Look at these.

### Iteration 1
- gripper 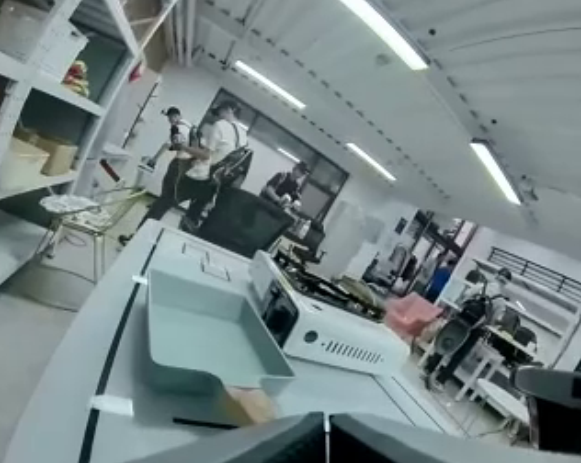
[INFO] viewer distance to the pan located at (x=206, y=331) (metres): 0.36
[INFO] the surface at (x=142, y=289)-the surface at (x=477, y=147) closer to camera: surface at (x=142, y=289)
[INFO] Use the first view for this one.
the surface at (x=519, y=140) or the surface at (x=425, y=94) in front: surface at (x=519, y=140)

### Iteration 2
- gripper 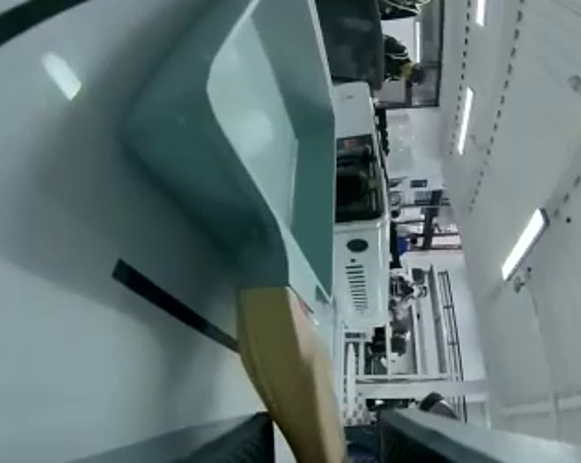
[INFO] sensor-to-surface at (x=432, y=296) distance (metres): 4.10
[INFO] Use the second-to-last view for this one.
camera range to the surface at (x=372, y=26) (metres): 1.86
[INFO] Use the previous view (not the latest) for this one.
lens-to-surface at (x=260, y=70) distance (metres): 4.06

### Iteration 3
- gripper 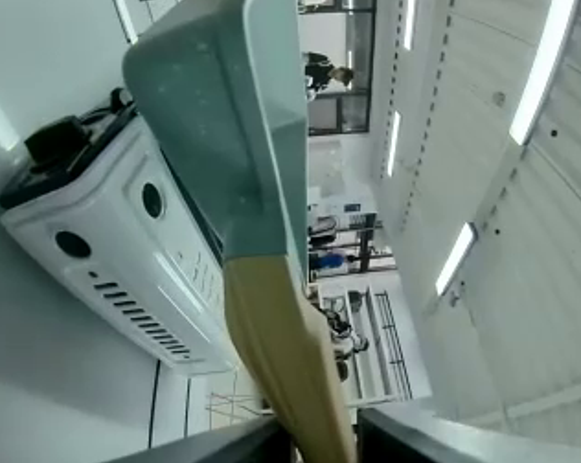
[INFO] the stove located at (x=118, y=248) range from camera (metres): 0.16
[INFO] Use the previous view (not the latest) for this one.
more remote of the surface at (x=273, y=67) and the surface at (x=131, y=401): surface at (x=273, y=67)
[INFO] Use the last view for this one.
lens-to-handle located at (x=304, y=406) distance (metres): 0.07
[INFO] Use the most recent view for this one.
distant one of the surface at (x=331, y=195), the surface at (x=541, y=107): surface at (x=331, y=195)
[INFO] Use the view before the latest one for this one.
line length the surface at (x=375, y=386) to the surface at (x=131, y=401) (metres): 4.42
